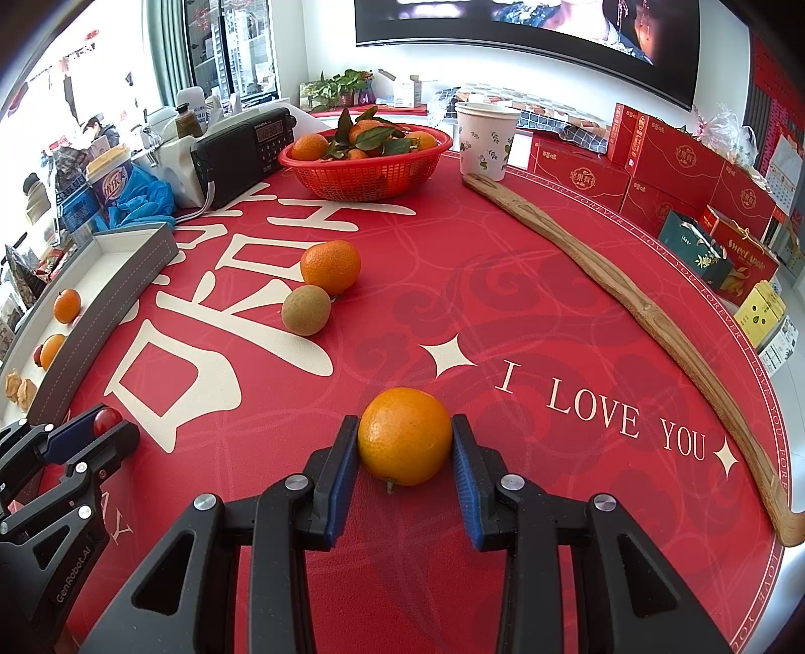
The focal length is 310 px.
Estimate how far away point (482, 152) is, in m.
0.270
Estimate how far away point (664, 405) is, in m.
0.128
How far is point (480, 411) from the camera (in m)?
0.134
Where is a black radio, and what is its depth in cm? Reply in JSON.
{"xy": [239, 155], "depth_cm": 27.0}
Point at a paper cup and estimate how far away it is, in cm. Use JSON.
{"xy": [487, 128], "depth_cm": 24.5}
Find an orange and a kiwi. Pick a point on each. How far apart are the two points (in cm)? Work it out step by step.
Orange: at (403, 430), depth ≈ 9.7 cm
Kiwi: at (306, 310), depth ≈ 14.9 cm
Gap across the image ≈ 6.6 cm
Depth gap = 14.9 − 9.7 = 5.2 cm
Distance = √(gap across the image² + depth gap²) = √(6.6² + 5.2²) = 8.4 cm
